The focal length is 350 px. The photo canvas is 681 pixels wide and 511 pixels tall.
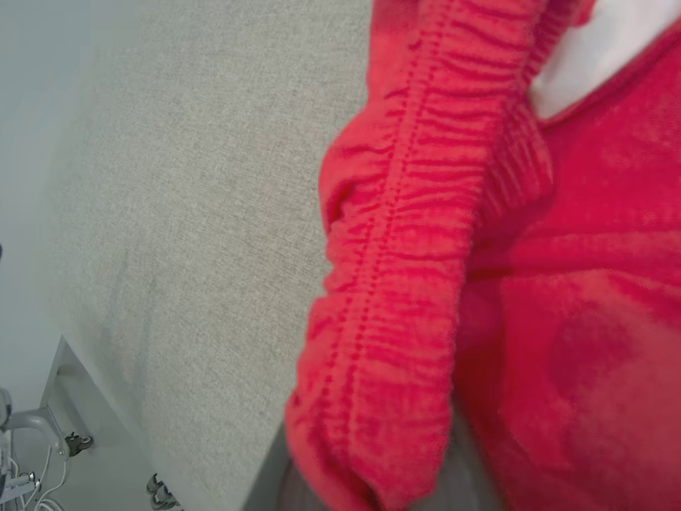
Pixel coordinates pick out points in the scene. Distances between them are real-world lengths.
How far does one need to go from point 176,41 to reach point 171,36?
0.039 ft

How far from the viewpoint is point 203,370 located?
0.617 ft

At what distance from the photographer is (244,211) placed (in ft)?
0.610

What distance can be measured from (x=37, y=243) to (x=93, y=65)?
190mm

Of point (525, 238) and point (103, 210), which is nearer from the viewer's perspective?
point (525, 238)

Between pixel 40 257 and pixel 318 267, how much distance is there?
0.341m

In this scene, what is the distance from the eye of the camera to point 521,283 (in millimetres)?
89

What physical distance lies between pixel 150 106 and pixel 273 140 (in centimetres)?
14.5

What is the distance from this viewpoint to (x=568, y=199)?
86mm

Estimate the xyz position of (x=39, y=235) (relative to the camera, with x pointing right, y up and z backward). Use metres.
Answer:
(-0.300, 0.020, -0.358)

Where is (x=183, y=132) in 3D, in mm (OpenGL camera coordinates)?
(-102, 80, -233)

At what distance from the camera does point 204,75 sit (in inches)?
9.15

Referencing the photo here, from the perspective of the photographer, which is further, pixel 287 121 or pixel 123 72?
pixel 123 72

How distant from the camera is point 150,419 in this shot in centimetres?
21.6

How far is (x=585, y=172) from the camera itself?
0.085 m

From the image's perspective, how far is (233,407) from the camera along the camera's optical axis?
6.79 inches

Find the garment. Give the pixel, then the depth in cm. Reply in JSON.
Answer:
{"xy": [582, 249], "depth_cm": 8.3}
